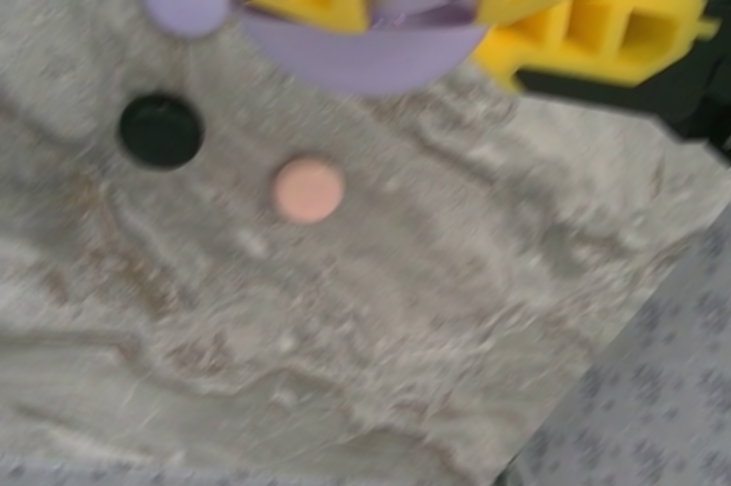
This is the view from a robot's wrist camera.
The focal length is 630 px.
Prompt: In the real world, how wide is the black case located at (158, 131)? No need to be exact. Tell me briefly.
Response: It's about 5 cm across.

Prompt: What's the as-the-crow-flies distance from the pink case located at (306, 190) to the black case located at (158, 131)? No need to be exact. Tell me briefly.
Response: It's about 10 cm.

